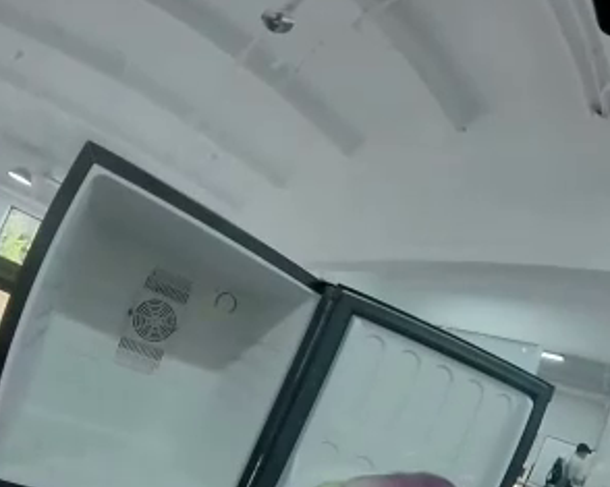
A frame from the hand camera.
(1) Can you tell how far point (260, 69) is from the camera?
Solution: 3.43 metres
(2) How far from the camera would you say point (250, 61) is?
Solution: 3.35 metres
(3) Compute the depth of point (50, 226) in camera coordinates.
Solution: 0.32 metres
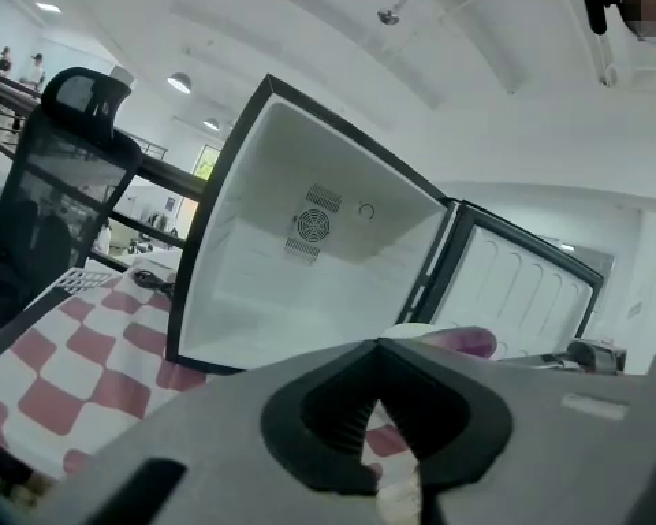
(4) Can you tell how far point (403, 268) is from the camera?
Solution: 0.46 metres
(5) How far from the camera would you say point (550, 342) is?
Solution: 0.30 metres
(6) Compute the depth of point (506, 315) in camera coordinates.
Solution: 0.34 metres
